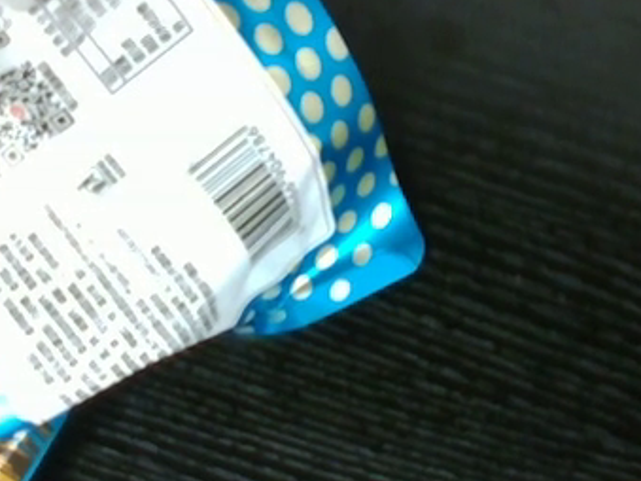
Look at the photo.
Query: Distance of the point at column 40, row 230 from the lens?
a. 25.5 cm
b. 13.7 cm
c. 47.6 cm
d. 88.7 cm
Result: a
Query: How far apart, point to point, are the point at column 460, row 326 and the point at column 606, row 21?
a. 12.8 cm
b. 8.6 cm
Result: b
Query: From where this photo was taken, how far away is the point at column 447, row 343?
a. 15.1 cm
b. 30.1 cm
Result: b
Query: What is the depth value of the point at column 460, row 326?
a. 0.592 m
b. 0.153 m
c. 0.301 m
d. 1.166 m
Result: c
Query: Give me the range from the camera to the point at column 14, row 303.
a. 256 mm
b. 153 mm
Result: a
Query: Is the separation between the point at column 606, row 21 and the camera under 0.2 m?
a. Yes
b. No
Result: b
